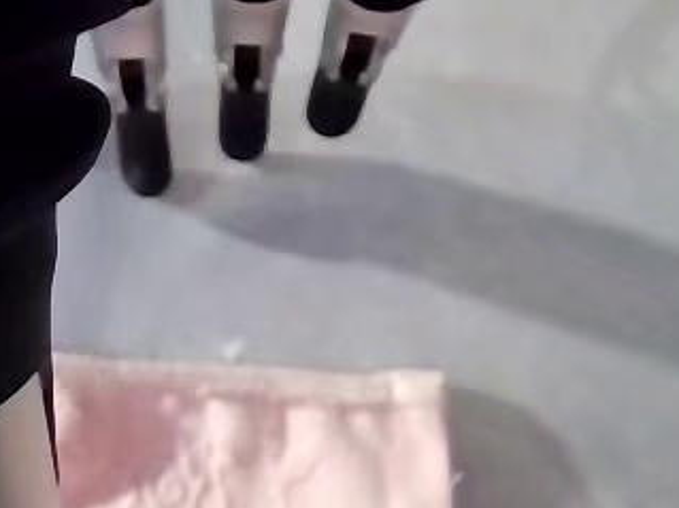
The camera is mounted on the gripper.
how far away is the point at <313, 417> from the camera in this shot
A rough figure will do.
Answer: It's 0.19 m away.
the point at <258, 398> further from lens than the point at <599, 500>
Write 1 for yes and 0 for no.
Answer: 0
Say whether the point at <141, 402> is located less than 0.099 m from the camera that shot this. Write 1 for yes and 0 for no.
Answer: 0
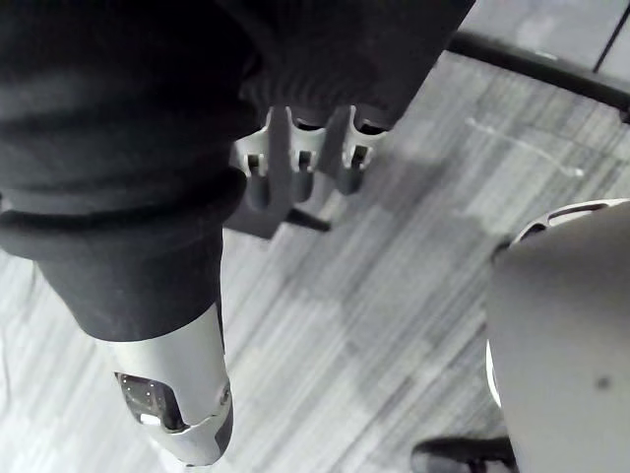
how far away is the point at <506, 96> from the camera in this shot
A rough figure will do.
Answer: It's 0.52 m away.
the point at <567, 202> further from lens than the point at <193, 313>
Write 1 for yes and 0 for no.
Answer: 1
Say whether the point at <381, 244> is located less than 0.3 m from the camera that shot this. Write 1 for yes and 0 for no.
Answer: 0
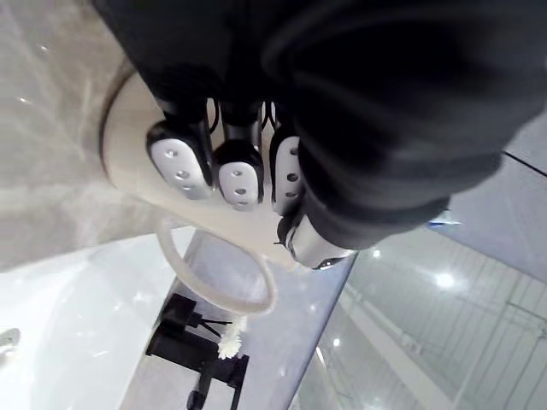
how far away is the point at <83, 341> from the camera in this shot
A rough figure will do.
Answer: It's 0.35 m away.
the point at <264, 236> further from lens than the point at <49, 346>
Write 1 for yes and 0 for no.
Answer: 0
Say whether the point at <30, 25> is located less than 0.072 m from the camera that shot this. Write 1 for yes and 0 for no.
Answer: 0
